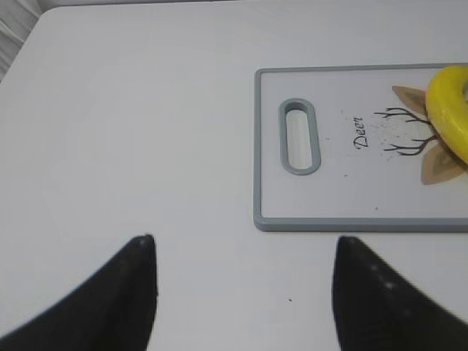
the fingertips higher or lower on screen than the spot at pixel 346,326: higher
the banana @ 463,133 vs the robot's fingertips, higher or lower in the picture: higher
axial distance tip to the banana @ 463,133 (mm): 295
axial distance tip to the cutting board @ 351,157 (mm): 310
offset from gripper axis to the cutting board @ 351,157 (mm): right 110 / down 87
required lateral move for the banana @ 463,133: right
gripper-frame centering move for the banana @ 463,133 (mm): right 209 / down 57
